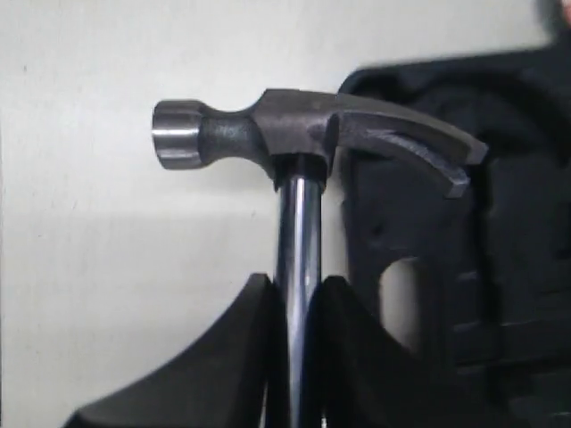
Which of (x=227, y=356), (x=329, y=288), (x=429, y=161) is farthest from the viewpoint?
(x=429, y=161)

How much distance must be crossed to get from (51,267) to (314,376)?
0.180 metres

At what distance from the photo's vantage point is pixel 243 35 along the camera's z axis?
0.773ft

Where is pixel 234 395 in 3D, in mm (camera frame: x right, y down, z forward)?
(-7, 27, 61)

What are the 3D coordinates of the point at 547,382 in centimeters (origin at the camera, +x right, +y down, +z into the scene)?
(14.2, 10.0, 23.9)

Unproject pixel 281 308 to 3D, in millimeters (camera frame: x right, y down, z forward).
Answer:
(-1, 27, 107)

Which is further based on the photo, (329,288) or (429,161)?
(429,161)

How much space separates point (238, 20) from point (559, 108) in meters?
0.171

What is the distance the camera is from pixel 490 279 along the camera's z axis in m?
0.232

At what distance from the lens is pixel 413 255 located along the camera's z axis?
0.734ft

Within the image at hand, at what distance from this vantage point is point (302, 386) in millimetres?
100

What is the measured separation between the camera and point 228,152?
0.133 meters

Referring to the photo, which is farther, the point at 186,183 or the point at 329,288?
the point at 186,183

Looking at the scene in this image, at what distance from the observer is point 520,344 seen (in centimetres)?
23.7

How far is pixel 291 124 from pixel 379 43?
139 mm

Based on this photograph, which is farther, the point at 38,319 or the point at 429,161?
the point at 38,319

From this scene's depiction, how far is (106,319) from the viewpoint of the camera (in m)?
0.233

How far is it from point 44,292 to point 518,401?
257 mm

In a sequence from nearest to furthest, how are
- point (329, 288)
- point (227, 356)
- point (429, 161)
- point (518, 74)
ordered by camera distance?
1. point (227, 356)
2. point (329, 288)
3. point (429, 161)
4. point (518, 74)

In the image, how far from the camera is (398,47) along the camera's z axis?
0.791ft

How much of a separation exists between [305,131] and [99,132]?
0.147m

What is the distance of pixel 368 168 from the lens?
0.216 meters

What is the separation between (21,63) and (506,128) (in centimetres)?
24.9
